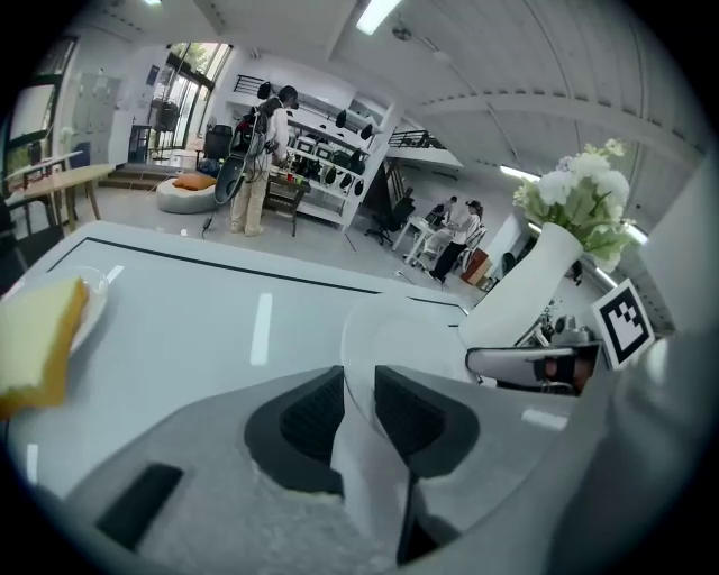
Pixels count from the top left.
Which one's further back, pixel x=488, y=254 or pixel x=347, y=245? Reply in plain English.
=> The farther one is pixel x=488, y=254.
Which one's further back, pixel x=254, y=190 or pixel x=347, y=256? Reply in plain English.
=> The farther one is pixel x=347, y=256.
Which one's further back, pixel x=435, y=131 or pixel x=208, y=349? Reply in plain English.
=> The farther one is pixel x=435, y=131.
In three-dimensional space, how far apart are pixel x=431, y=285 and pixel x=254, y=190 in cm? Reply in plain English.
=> Approximately 288cm.
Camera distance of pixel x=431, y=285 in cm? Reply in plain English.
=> I'd estimate 282cm.
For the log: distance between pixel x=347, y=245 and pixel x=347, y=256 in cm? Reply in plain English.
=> Around 40cm.
